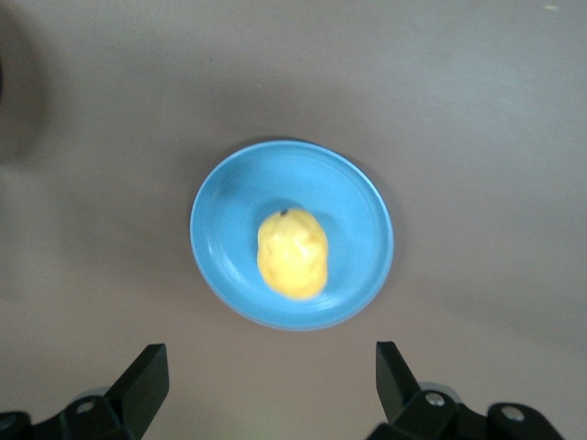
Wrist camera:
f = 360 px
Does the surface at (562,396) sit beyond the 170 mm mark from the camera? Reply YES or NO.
YES
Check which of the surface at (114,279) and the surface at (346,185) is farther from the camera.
the surface at (114,279)
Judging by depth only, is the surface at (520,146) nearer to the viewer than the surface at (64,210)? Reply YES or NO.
YES
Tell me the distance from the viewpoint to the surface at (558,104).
287 mm
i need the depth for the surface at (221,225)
360 mm
